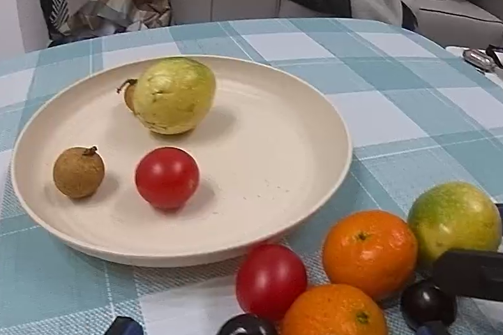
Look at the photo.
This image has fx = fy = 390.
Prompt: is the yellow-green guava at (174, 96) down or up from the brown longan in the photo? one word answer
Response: up

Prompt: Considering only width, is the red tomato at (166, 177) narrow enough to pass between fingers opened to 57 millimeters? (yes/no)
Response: yes

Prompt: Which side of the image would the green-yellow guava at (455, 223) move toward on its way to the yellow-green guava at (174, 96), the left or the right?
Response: left

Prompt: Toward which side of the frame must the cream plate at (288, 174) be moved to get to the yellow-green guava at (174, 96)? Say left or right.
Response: left

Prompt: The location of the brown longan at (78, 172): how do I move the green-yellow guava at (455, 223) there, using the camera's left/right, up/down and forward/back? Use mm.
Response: left by 173, up by 25 and forward by 23

